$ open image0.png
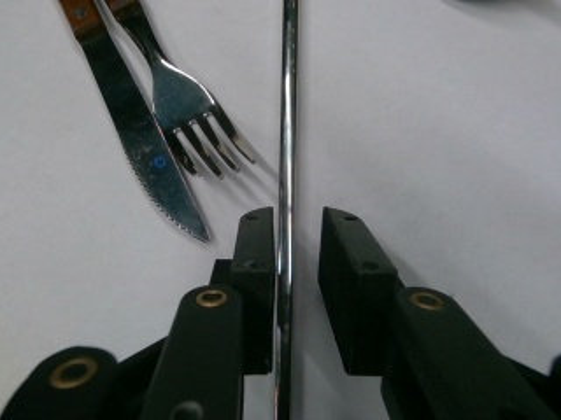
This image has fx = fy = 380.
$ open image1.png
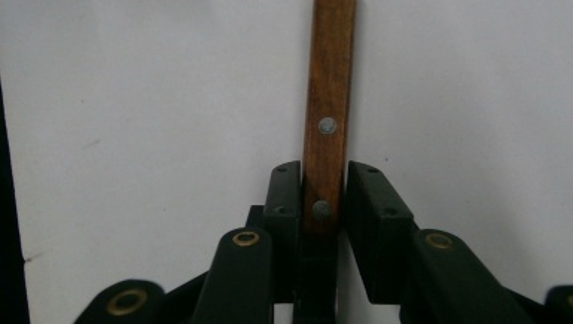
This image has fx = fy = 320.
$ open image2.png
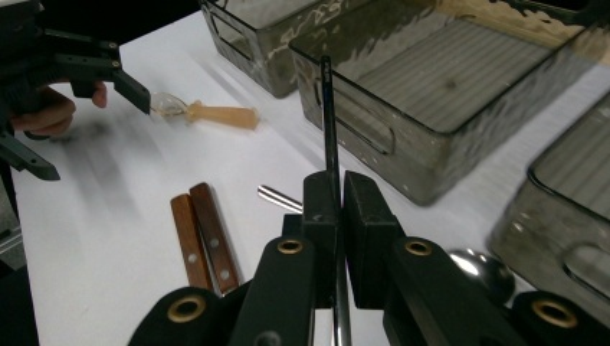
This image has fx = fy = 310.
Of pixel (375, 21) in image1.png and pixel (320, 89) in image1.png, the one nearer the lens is pixel (320, 89) in image1.png.
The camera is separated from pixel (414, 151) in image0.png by 13.0 centimetres.
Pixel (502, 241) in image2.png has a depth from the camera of 18.5 centimetres.
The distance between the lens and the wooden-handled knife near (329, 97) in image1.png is 9.0 centimetres.
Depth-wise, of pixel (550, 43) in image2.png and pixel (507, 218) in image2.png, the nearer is pixel (507, 218) in image2.png.
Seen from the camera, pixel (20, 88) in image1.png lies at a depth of 12.8 centimetres.
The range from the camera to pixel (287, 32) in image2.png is 28.3 centimetres.
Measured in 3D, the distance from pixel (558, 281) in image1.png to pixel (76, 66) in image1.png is 18.9 centimetres.
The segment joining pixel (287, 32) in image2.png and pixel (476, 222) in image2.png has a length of 22.2 centimetres.
